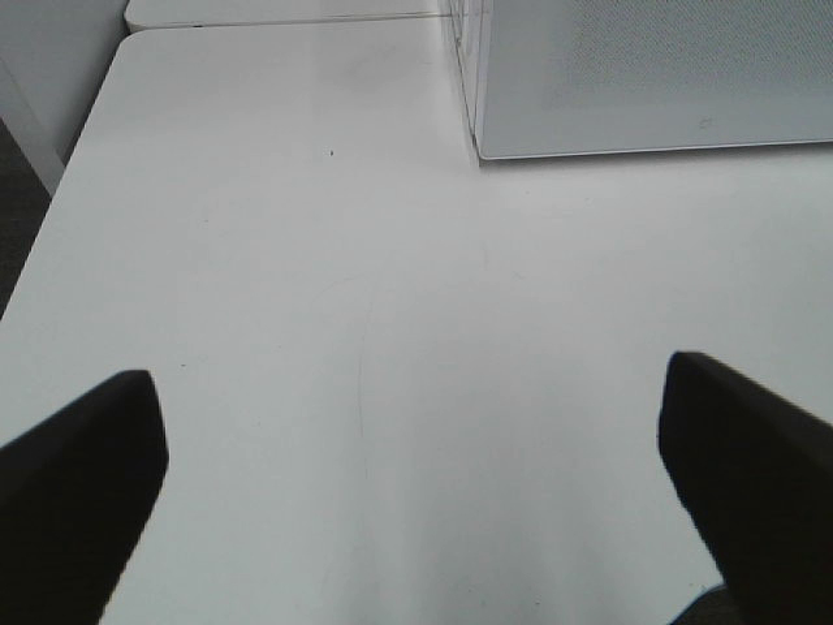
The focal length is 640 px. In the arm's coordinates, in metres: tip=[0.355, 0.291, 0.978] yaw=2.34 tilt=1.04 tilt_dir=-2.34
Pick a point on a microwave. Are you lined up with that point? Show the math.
Microwave: at (568, 77)
Spot straight below the gripper: below the picture
Gap right in the picture ~ 0.108 m
Gap up in the picture ~ 0.357 m
Picture right, in the arm's axes = (cos(yaw), sin(yaw)) = (cos(2.34), sin(2.34)) = (-0.696, 0.718)
Picture up, in the arm's axes = (-sin(yaw), cos(yaw)) = (-0.718, -0.696)
Move = gap right * picture right + gap up * picture up = 0.108 * (-0.696, 0.718) + 0.357 * (-0.718, -0.696) = (-0.331, -0.171) m
Target = tip + move = (0.355, 0.291) + (-0.331, -0.171) = (0.024, 0.120) m
Length of the move = sqrt((-0.331)**2 + (-0.171)**2) = 0.373 m
Lined up (within 0.02 m)? 0.373 >= 0.02, so no
